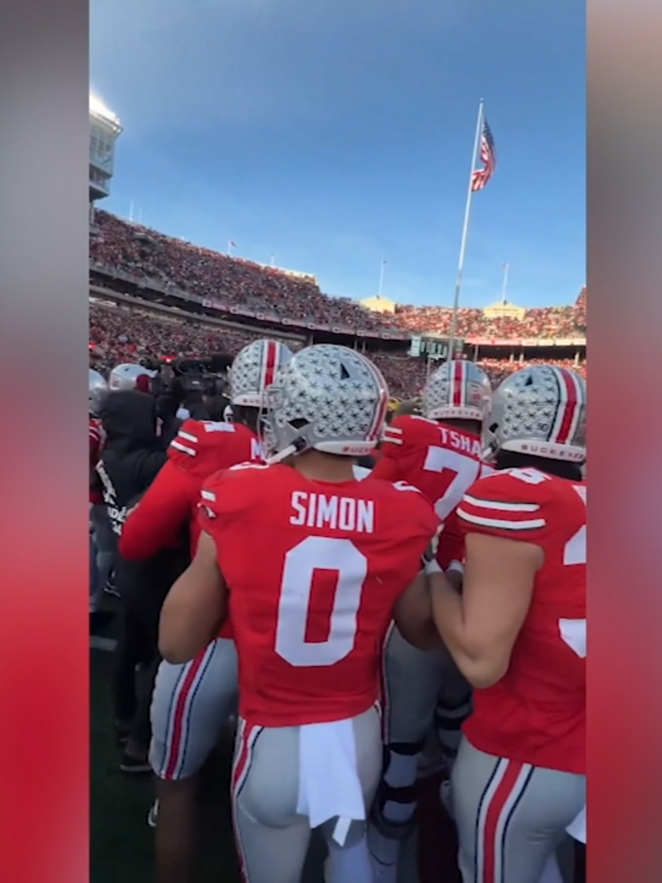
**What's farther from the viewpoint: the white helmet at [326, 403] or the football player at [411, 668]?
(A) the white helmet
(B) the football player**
B

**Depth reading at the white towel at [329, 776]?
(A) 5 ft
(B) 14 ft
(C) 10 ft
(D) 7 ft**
D

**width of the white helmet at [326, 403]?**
1 ft.

